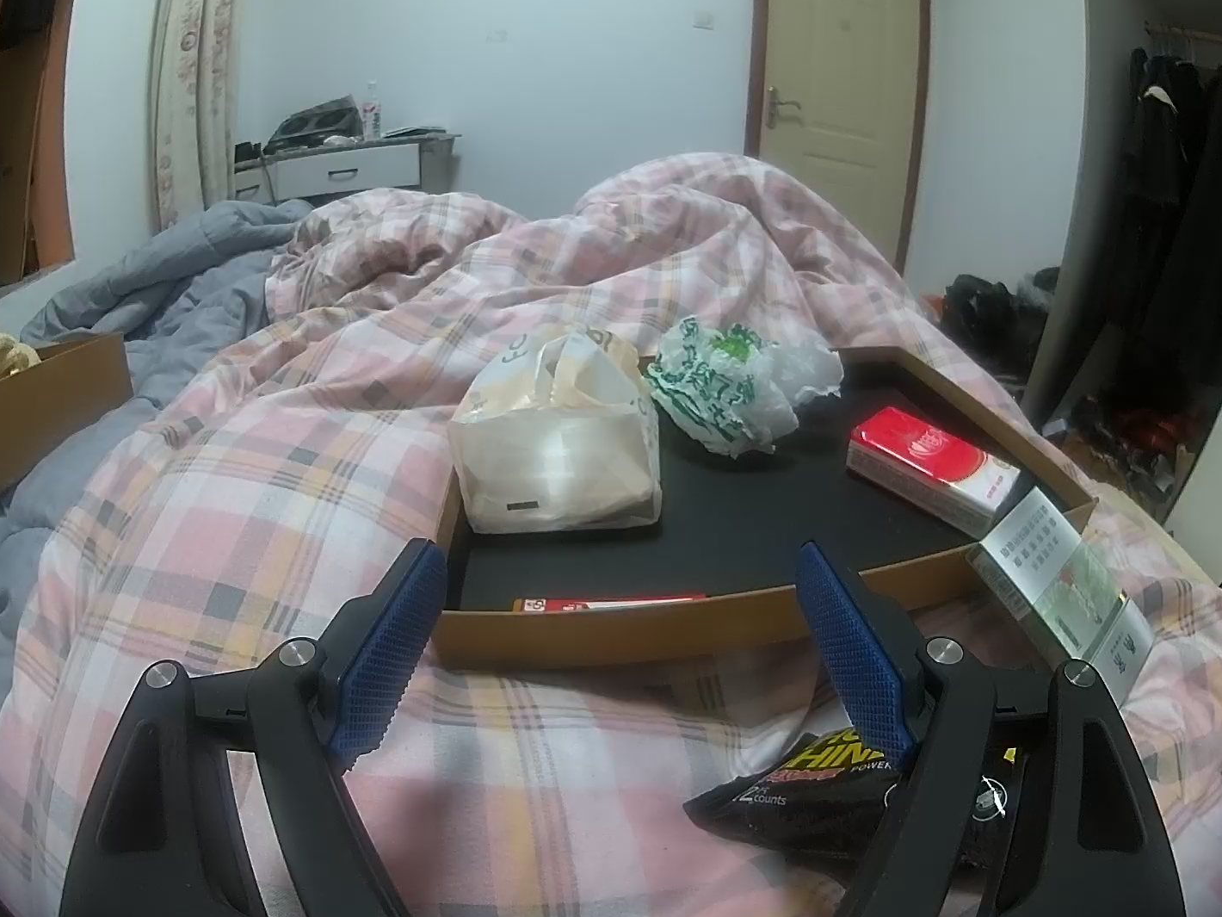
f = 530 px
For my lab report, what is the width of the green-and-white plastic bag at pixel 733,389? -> Approximately 9.1 centimeters.
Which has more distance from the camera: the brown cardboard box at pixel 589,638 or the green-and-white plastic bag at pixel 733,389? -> The green-and-white plastic bag.
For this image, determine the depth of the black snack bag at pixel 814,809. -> Approximately 10.2 centimeters.
